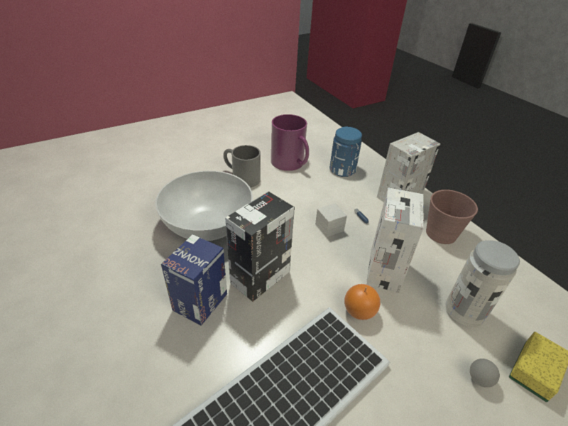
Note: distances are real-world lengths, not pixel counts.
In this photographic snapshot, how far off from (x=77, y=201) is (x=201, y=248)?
1.413ft

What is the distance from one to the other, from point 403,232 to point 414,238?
0.068ft

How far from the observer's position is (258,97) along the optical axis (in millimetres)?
1320

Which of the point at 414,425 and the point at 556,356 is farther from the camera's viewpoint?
the point at 556,356

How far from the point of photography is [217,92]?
123.3 cm

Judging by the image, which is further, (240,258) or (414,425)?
(240,258)

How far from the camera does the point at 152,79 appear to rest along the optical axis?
1107 millimetres

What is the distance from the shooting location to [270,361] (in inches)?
22.80

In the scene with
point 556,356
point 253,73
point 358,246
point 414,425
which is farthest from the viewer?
point 253,73

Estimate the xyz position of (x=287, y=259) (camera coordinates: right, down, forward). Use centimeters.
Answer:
(0.7, 8.5, 70.5)

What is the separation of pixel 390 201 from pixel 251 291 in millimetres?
279

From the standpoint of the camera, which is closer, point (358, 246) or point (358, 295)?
point (358, 295)

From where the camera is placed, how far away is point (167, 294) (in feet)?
2.249

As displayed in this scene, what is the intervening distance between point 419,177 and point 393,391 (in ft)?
1.564

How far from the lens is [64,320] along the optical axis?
63.7 cm

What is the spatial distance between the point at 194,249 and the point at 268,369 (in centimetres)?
21.3

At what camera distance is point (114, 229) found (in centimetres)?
80.4

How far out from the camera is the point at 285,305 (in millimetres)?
677

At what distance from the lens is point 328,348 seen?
0.599 m

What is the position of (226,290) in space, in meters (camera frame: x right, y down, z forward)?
(-0.102, 0.135, 0.679)

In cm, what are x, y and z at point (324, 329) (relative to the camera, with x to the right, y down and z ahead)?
(6.6, 19.0, 62.8)

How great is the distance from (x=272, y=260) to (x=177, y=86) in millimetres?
737

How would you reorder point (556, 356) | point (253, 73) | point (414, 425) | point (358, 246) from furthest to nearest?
1. point (253, 73)
2. point (358, 246)
3. point (556, 356)
4. point (414, 425)
